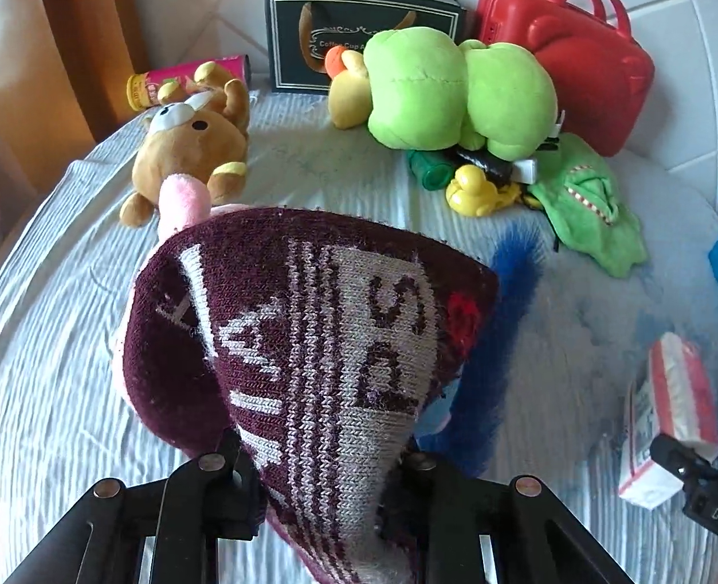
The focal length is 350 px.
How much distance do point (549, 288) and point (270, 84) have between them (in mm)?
515

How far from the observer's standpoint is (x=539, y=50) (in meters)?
0.341

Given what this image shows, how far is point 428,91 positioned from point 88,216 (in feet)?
1.295

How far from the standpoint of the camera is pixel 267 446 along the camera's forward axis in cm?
7.2

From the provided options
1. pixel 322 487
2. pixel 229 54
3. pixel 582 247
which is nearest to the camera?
pixel 322 487

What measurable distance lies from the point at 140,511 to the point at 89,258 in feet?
1.132

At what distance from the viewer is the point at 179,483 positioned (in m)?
0.064

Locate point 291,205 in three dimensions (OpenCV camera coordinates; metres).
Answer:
(-0.067, -0.089, 0.349)

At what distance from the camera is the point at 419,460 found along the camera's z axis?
80 mm

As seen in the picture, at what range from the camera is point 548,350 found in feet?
0.931

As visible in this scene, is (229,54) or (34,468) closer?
(34,468)

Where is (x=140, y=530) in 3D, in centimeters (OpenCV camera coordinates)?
(-4.7, 5.3, 5.4)

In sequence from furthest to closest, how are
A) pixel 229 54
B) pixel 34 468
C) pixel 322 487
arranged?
pixel 229 54 → pixel 34 468 → pixel 322 487

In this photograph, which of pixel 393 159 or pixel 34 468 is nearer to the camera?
pixel 34 468

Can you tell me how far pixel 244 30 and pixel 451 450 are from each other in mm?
687

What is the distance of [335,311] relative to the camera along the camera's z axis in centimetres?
7.5

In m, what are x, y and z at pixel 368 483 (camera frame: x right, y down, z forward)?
(0.003, 0.043, 0.071)

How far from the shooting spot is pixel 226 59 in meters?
0.438

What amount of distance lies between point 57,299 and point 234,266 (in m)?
0.333

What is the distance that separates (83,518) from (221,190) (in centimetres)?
27.0

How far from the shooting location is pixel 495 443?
236 millimetres

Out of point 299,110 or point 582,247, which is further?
point 299,110

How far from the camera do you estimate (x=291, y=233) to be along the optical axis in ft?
0.257
